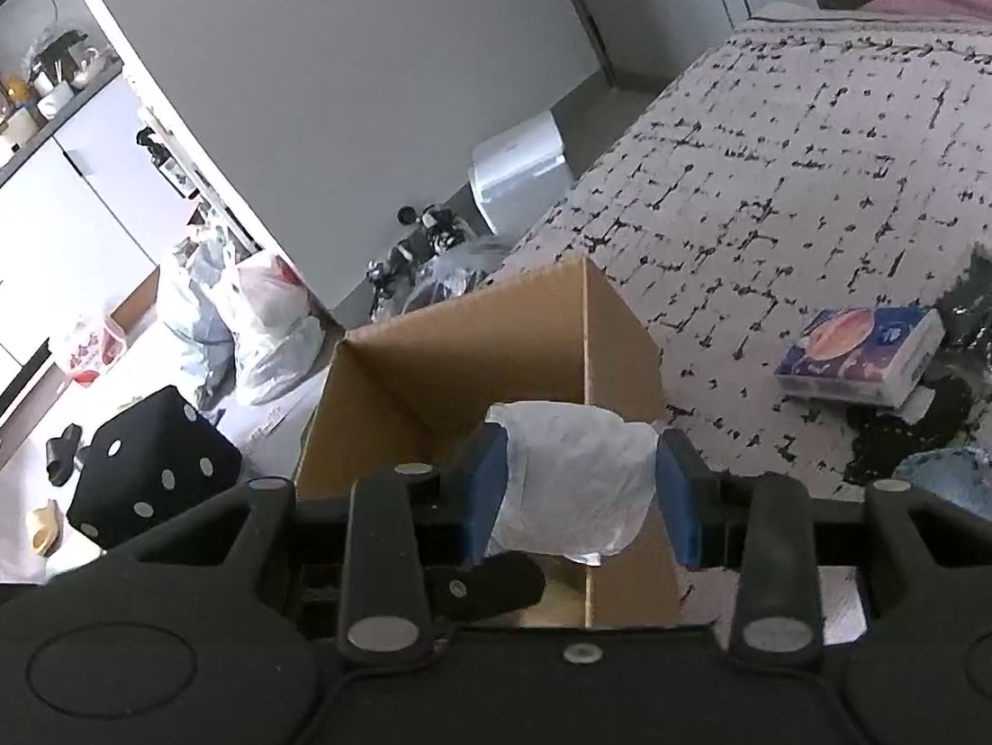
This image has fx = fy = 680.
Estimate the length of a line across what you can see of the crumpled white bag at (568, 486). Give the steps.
Real size ≈ 3.4 cm
Endpoints: (564, 558), (574, 403)
Size in the image = √((574 - 564)² + (558 - 403)²) = 155 px
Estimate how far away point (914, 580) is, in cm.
6.1
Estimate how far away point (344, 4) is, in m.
1.220
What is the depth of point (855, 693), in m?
0.046
